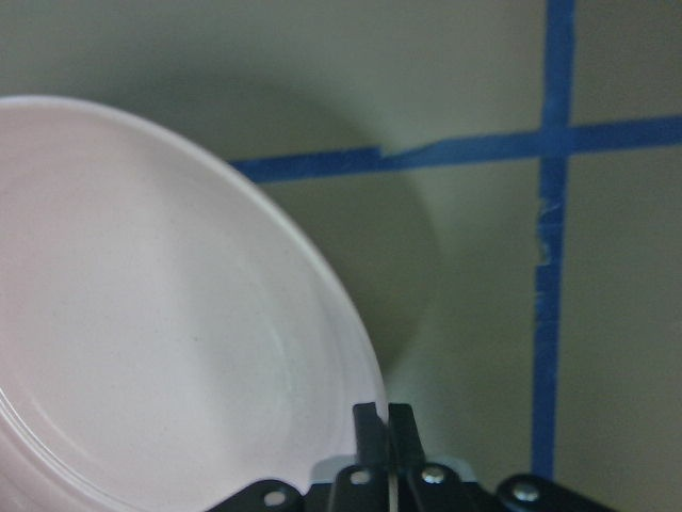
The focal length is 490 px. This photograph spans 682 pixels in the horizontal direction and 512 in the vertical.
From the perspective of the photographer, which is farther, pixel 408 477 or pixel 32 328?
pixel 32 328

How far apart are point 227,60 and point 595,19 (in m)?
0.133

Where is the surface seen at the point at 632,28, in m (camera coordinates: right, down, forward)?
(0.098, -0.078, 0.167)

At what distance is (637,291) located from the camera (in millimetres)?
191

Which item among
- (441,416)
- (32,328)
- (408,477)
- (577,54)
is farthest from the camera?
(441,416)

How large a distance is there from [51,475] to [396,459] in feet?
0.551

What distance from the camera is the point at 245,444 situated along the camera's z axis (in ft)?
0.632

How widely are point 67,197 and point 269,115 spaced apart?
0.079 metres

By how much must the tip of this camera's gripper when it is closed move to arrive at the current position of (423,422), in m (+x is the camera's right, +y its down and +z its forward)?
(0.023, 0.017, 0.062)

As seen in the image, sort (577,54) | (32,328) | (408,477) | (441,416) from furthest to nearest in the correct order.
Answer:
(441,416)
(32,328)
(577,54)
(408,477)

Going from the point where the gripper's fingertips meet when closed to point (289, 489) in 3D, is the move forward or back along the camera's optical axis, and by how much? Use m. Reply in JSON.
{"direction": "back", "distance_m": 0.052}

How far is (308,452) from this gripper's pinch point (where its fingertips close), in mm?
36

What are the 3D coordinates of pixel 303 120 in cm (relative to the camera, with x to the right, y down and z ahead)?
(-1.6, -5.4, 19.4)

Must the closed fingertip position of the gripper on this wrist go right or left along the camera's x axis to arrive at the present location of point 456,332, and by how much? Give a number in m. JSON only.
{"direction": "right", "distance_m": 0.035}

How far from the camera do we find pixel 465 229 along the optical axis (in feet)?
0.640

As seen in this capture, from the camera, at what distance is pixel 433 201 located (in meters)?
0.194

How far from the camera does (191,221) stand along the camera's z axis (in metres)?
0.171

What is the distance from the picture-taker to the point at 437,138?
0.615 feet

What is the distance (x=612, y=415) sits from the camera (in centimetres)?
20.7

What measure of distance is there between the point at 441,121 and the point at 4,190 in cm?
15.7

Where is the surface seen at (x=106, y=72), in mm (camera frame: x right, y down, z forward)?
(-98, -76, 202)

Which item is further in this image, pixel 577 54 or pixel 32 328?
pixel 32 328

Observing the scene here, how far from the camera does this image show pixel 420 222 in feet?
0.647

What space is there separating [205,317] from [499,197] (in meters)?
0.120

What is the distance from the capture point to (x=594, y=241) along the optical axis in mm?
188

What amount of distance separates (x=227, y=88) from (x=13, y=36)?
95 mm

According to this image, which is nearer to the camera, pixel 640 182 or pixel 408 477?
pixel 408 477
